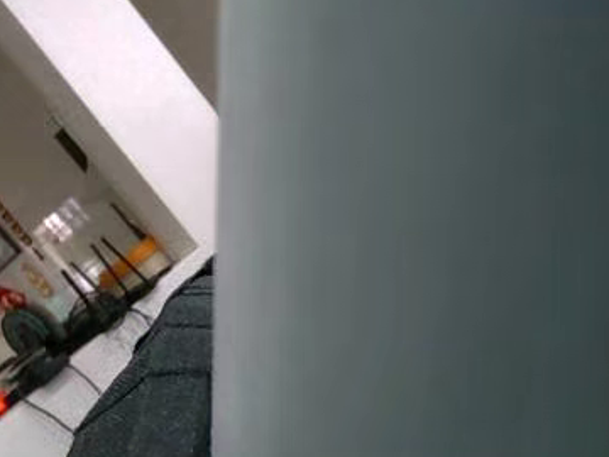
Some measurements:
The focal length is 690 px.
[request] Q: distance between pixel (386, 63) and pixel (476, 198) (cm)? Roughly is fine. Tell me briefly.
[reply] 1 cm or so.
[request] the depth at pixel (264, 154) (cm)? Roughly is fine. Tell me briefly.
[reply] Pixel (264, 154) sits about 5 cm away.
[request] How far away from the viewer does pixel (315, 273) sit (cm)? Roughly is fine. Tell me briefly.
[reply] The camera is 5 cm from pixel (315, 273).
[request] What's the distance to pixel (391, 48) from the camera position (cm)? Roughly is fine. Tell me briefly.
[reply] It's roughly 5 cm from the lens.
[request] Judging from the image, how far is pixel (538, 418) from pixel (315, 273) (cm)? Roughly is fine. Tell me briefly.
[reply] Roughly 2 cm.
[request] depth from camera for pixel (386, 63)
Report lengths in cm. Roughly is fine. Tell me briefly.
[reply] Looks like 5 cm.
